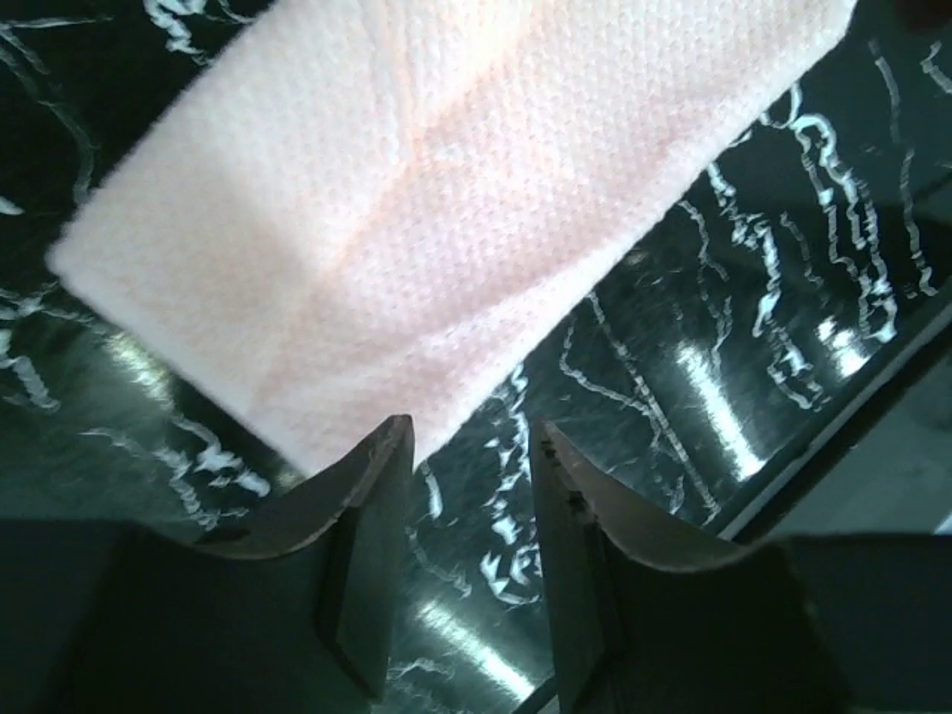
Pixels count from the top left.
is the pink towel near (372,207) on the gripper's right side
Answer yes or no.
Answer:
No.
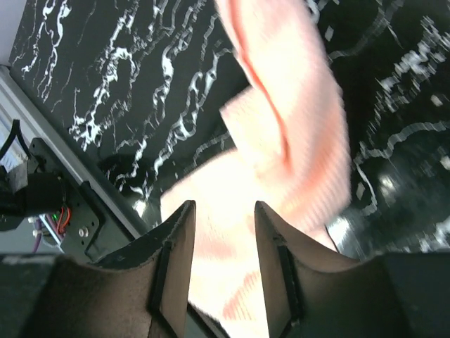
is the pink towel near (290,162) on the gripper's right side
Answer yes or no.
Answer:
Yes.
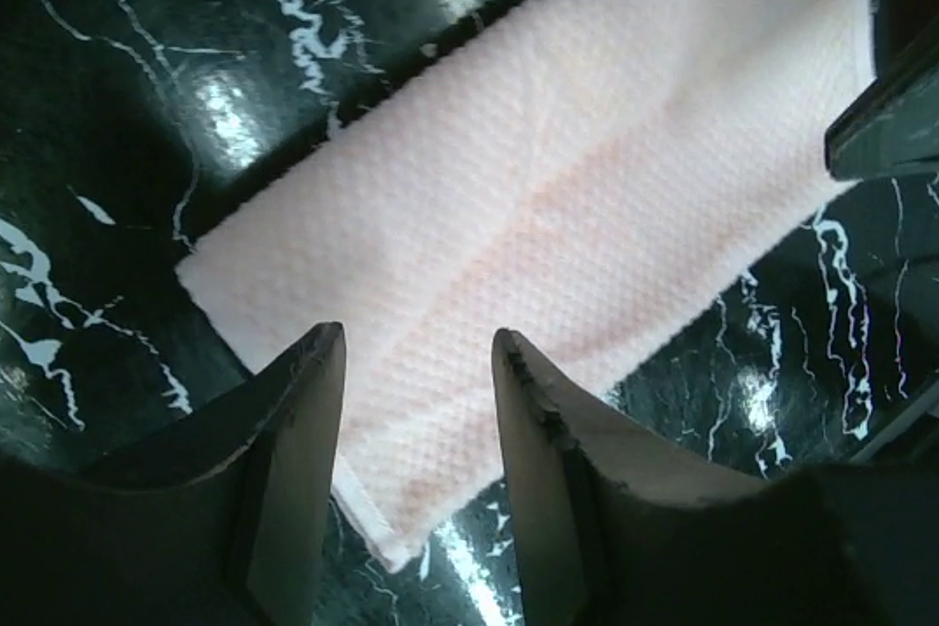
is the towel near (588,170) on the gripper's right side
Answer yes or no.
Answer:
Yes.
